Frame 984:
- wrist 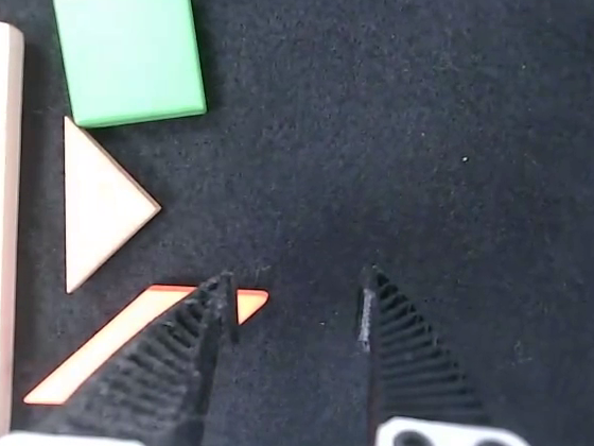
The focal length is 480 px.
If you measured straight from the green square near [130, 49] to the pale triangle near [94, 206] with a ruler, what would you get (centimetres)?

4 centimetres

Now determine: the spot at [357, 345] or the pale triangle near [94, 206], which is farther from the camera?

the spot at [357, 345]

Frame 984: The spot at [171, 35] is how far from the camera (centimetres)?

13 centimetres

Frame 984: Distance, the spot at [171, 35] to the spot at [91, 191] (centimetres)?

5 centimetres

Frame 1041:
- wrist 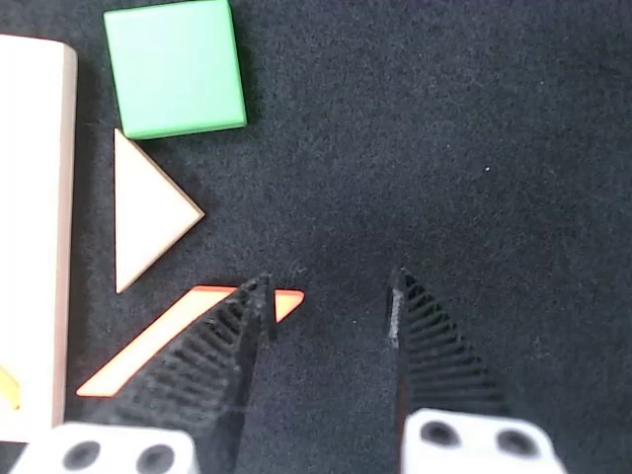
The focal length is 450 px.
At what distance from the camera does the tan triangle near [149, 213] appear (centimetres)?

14 centimetres

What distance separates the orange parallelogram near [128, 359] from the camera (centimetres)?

14 centimetres

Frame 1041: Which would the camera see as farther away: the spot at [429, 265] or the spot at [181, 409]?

the spot at [429, 265]

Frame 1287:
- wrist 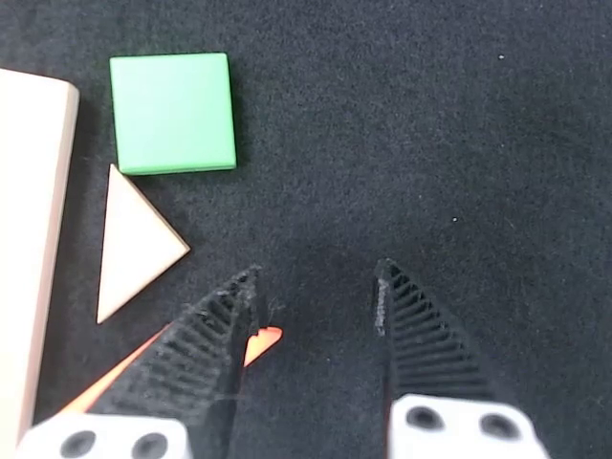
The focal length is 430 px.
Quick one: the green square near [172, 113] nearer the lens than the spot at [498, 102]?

yes

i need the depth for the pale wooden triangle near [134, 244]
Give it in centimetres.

14 centimetres

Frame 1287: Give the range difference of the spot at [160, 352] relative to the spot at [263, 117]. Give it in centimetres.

-5 centimetres

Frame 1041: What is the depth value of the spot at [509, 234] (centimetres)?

15 centimetres

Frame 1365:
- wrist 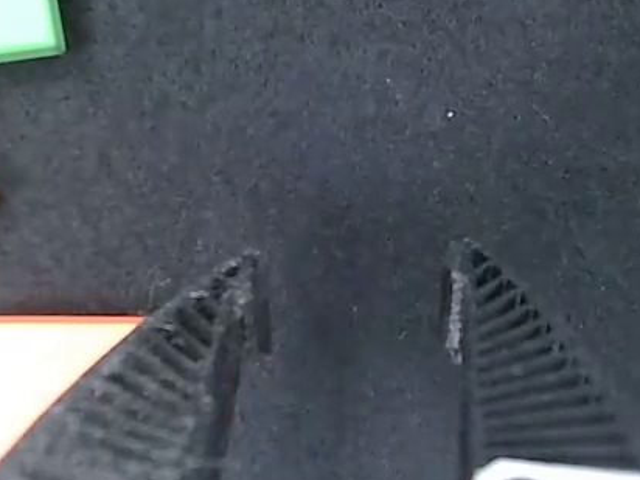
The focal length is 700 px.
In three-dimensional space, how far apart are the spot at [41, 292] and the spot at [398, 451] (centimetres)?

8 centimetres

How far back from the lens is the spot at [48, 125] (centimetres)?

14 centimetres

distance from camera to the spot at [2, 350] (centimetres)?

13 centimetres

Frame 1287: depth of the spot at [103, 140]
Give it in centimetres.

14 centimetres

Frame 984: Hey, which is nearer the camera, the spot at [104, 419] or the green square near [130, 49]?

the spot at [104, 419]

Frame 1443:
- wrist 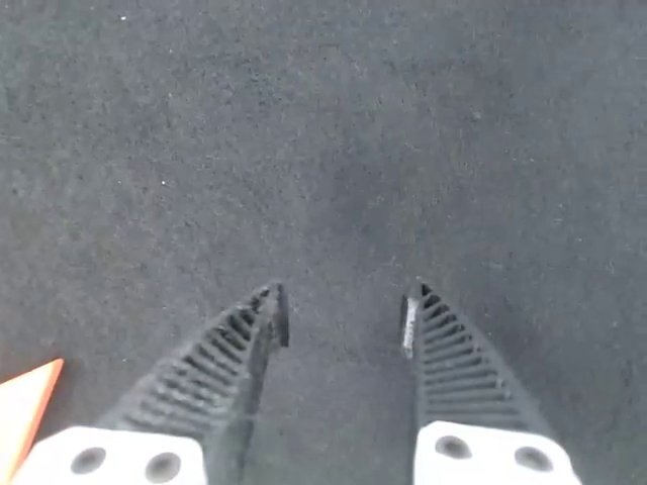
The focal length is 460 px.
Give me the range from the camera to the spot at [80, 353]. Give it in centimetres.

17 centimetres

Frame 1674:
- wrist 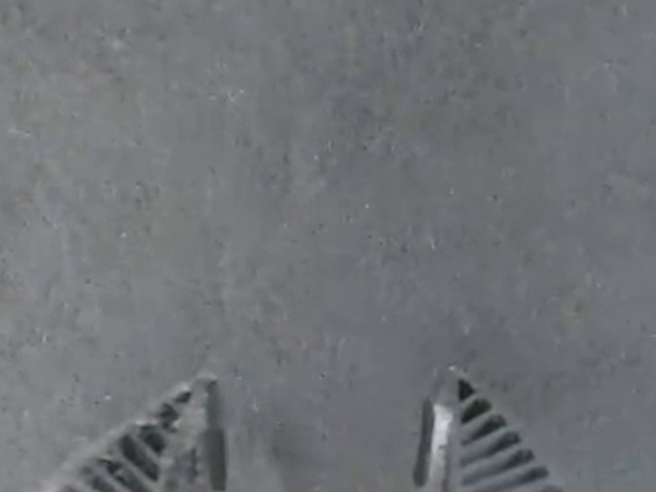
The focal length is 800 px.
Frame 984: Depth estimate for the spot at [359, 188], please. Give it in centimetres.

15 centimetres

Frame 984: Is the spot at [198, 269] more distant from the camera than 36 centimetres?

no

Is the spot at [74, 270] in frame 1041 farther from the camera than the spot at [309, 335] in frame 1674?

no

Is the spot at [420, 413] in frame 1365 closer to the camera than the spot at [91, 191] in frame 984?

no

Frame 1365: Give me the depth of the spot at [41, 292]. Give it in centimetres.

14 centimetres

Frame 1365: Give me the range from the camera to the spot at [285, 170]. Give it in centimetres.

15 centimetres

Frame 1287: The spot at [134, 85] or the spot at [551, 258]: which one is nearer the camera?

the spot at [134, 85]

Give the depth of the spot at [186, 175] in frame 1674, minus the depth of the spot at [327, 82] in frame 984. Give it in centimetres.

3 centimetres

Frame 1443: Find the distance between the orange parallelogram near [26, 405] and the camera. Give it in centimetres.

16 centimetres

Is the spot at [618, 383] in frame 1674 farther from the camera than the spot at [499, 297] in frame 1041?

yes

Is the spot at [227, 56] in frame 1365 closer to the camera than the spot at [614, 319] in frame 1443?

yes

